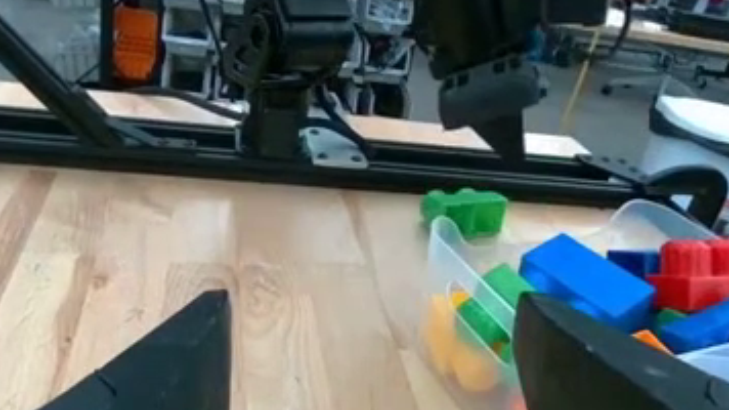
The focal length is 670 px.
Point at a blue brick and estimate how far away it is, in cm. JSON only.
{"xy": [566, 271], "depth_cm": 34.1}
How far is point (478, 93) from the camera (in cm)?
37.0
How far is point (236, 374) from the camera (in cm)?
36.1
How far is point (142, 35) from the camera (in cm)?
223.4
